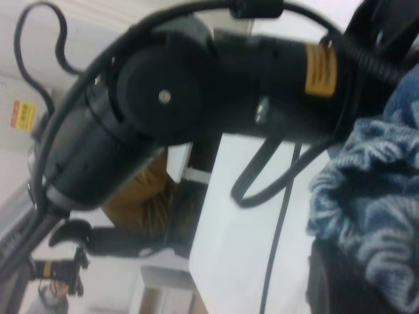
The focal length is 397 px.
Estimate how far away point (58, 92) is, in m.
3.120
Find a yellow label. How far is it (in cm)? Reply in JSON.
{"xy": [23, 115], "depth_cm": 310.3}
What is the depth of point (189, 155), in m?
1.772
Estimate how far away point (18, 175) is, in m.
3.181
